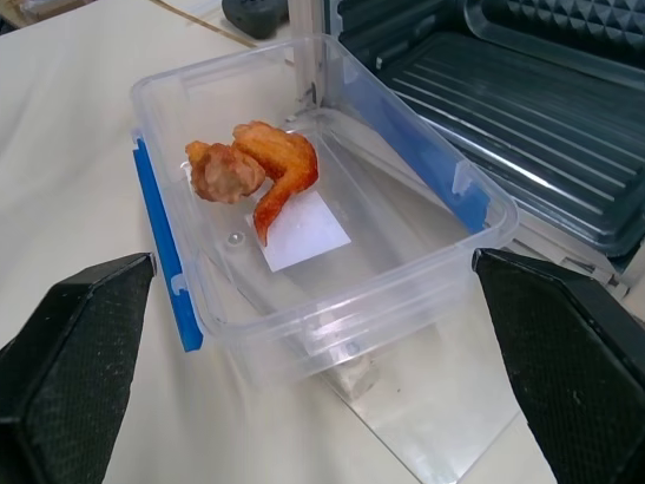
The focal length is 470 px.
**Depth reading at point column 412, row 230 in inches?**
12.1

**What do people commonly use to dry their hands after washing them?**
A towel

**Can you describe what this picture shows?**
Two dark gripper fingers are positioned around a clear plastic container holding what looks like a fried chicken wing, with a dark ridged tray nearby.

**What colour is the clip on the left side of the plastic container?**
The clip is blue.

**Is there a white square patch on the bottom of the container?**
Yes, there is a white square patch on the bottom of the container.

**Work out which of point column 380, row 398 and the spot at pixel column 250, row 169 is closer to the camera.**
point column 380, row 398

